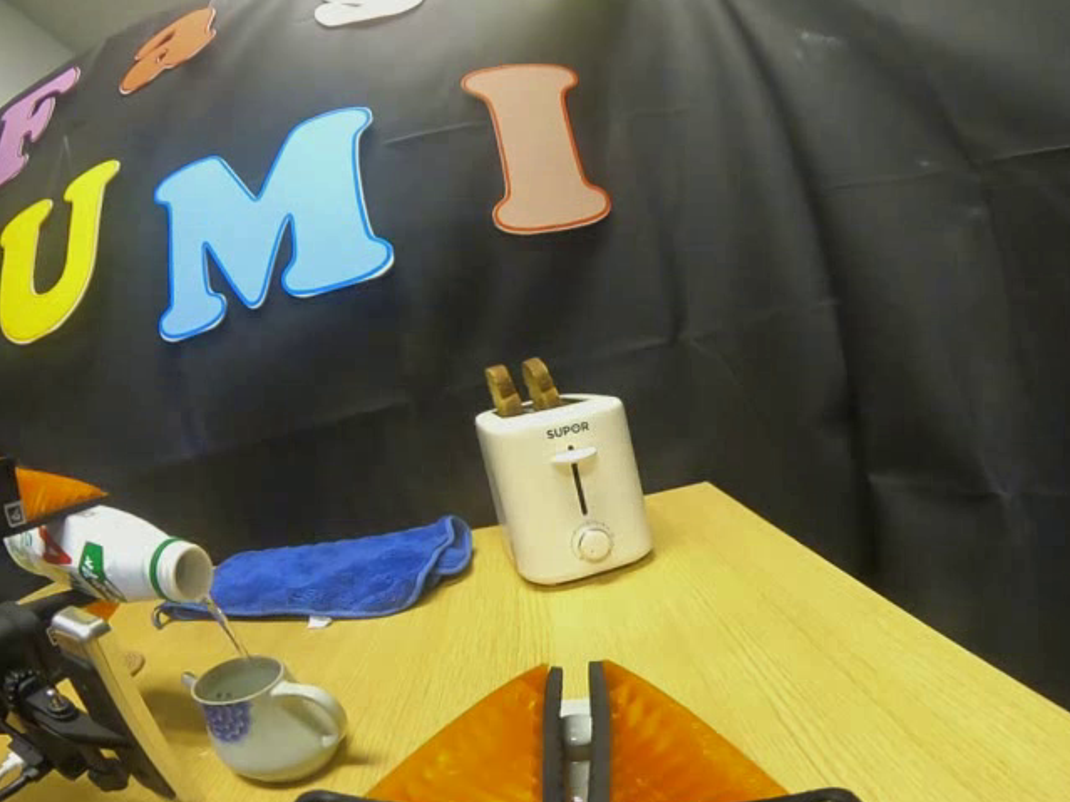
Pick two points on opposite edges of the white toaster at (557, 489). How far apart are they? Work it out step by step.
Actual size ≈ 12.4 cm
Edge pixels: (496, 503), (636, 472)
Size in the image = √((636 − 496)² + (503 − 472)²) = 143 px
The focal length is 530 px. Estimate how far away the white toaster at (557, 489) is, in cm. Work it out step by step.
Distance = focal length × actual size ÷ size in the image = 530 × 12.4 ÷ 143 = 46.0 cm
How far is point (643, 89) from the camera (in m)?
0.649
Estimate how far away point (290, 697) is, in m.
0.213
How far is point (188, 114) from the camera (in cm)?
55.1
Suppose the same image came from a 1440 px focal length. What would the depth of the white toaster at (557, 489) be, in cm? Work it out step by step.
Distance = focal length × actual size ÷ size in the image = 1440 × 12.4 ÷ 143 = 124.9 cm
